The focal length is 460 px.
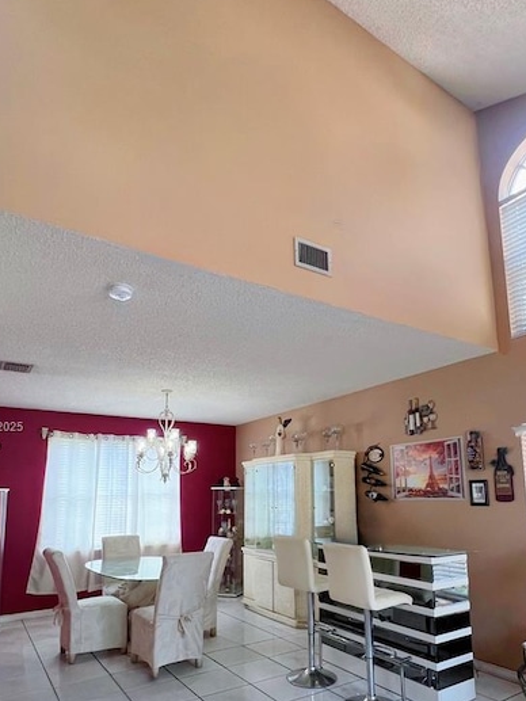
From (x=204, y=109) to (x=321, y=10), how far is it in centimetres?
152

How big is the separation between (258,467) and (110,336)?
3.25 metres

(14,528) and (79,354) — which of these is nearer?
(79,354)

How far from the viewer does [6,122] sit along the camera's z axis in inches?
85.3

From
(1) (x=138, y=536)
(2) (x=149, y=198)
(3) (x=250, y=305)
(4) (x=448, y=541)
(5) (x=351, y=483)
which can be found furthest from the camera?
(1) (x=138, y=536)

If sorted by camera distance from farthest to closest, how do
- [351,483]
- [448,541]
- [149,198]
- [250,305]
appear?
[351,483] > [448,541] > [250,305] > [149,198]

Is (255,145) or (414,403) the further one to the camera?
(414,403)

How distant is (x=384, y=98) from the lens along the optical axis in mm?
3794

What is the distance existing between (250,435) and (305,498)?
2.12m

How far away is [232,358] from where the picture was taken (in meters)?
3.94

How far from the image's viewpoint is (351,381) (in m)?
4.78

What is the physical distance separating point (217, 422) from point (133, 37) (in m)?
5.18

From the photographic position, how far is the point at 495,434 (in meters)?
3.68

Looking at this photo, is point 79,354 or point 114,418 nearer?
point 79,354

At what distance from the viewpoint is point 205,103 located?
2.81 meters

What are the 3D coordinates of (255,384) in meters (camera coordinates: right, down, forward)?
(-0.07, 0.40, 4.80)

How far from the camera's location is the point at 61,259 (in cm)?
242

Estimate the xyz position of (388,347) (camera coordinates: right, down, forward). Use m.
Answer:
(1.02, 0.01, 3.71)

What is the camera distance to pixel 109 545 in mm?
5132

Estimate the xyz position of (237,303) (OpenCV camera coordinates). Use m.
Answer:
(-0.14, -0.25, 2.88)

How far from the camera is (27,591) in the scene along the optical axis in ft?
17.0

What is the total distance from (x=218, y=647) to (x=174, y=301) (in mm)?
3416

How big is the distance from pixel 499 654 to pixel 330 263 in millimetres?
3331
